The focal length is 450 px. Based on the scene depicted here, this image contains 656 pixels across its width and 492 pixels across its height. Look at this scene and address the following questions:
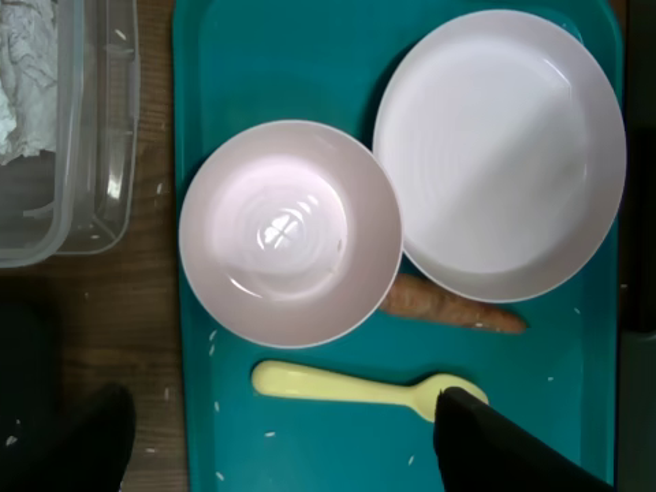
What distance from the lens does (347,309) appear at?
256mm

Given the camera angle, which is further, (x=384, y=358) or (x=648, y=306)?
(x=648, y=306)

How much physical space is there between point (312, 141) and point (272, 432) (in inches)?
7.21

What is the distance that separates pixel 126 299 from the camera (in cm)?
25.6

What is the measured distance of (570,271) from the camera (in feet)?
1.039

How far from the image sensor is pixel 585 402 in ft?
1.140

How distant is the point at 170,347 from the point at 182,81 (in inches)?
6.24

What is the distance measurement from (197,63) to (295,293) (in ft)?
0.493

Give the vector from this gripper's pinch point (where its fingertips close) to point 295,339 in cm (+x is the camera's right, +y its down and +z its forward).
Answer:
(-0.8, 1.7, 14.7)

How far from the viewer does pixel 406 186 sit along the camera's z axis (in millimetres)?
294

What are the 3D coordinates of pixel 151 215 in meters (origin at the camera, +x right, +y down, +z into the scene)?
(-0.106, -0.018, 0.257)

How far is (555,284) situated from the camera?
31.3 centimetres

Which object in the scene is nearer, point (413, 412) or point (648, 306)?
point (413, 412)

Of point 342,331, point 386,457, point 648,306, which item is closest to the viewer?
point 342,331

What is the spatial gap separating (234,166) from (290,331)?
9.8 cm

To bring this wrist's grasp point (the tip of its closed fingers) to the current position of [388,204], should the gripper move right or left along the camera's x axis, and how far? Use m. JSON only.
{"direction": "right", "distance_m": 0.043}

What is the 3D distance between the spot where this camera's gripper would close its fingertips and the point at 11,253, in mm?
125

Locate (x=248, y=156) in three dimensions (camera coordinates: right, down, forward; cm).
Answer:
(-4.5, -5.0, 24.7)

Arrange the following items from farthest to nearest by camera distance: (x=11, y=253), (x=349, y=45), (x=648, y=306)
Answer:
(x=648, y=306) → (x=349, y=45) → (x=11, y=253)

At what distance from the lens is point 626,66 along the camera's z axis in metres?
0.349

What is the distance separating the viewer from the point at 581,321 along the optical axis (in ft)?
1.130

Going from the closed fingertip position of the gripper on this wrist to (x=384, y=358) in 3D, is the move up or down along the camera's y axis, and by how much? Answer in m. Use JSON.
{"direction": "down", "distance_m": 0.041}

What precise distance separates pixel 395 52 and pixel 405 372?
0.212 meters

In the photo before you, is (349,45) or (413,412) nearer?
(349,45)

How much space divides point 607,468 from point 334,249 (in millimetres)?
265

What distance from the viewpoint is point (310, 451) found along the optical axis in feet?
0.952

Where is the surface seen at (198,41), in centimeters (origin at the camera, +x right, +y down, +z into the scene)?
(-7.7, -12.1, 25.7)
